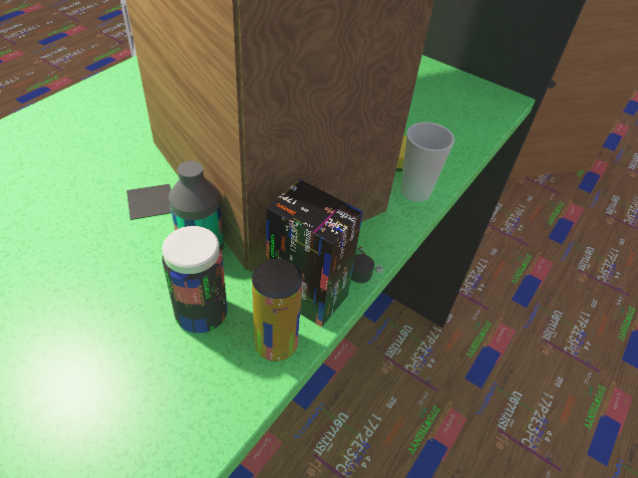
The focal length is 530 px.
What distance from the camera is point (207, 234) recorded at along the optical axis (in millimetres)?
592

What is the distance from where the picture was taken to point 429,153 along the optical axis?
76.3 cm

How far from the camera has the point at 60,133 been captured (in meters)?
0.899

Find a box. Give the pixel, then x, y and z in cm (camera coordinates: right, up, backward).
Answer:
(315,245), at (-0.4, -0.7, -57.6)

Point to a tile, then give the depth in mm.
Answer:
(149, 201), 802 mm

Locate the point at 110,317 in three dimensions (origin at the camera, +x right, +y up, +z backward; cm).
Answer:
(-26.0, -9.7, -66.3)

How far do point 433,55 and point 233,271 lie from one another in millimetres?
717

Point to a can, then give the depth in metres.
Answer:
(276, 308), 0.553 metres

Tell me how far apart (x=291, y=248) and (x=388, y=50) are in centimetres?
24.8

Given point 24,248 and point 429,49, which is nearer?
point 24,248

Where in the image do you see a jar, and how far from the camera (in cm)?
[195, 278], 57.4 cm

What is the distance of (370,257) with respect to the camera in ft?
2.397

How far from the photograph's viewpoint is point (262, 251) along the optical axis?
0.711 m

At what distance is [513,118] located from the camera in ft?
3.370

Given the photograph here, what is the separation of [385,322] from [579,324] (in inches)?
25.13

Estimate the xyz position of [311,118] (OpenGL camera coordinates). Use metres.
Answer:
(-0.008, 0.136, -0.599)

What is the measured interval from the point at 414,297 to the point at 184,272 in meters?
1.203

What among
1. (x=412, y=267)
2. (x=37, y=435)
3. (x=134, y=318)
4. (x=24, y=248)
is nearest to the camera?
(x=37, y=435)

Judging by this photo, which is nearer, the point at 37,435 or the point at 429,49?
the point at 37,435

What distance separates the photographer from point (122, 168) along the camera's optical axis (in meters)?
0.851

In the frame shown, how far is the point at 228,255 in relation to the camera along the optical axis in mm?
744
